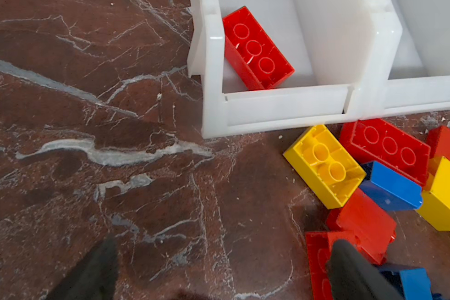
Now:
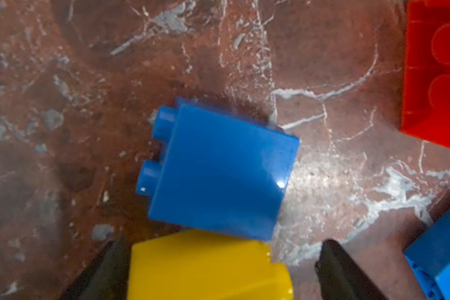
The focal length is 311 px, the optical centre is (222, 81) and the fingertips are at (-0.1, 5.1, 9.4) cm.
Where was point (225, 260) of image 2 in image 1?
out of view
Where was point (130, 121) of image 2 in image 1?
out of view
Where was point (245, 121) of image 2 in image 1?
out of view
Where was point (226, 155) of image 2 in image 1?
out of view
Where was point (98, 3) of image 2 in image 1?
[145, 253]
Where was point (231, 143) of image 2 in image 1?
out of view
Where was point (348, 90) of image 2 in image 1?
[279, 291]
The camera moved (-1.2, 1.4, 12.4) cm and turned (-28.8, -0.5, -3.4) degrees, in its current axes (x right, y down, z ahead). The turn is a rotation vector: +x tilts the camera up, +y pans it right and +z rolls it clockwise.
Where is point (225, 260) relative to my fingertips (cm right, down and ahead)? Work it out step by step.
In image 1: out of view, so can't triangulate
Depth: about 8.7 cm
Right of the camera: about 0.1 cm
Down from the camera: about 4.7 cm
From the fingertips = (right, down, depth) - fingertips = (0.1, 4.7, 8.7) - (-0.1, 5.1, 9.4) = (0.2, -0.4, -0.7) cm
Between the fingers? yes
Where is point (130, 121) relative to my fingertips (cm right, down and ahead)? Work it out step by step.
In image 1: out of view, so can't triangulate
Depth: about 9.8 cm
Right of the camera = (x - centre x) * depth / focal length = (130 - 222) * 9.8 / 311 = -2.9 cm
Down from the camera = (y - centre y) * depth / focal length = (121 - 81) * 9.8 / 311 = 1.3 cm
From the fingertips = (right, down, depth) - fingertips = (-2.9, 1.3, 9.8) - (-0.1, 5.1, 9.4) = (-2.8, -3.8, 0.4) cm
Between the fingers? no
